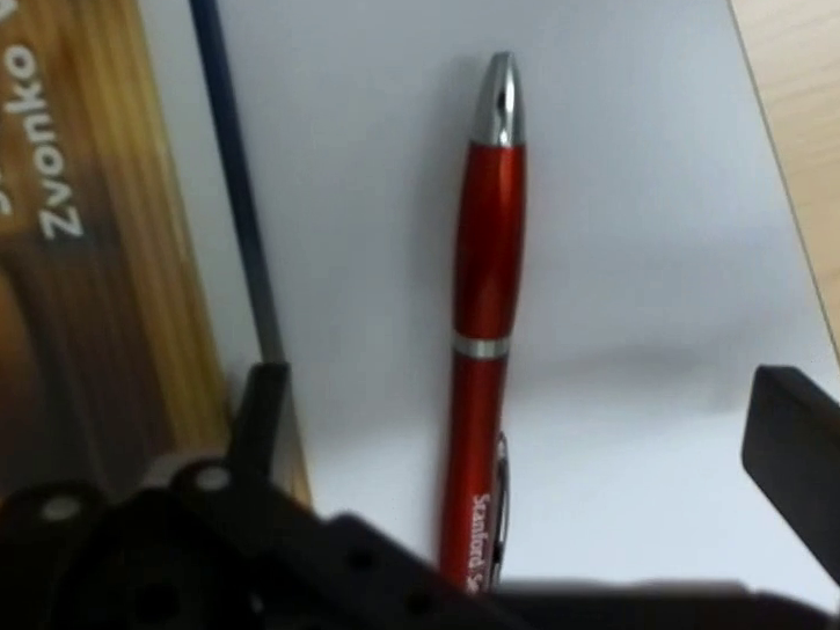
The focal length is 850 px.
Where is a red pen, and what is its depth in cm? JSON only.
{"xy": [494, 200], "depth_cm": 15.7}
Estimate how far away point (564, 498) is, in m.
0.191
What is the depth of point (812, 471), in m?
0.138
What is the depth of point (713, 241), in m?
0.163
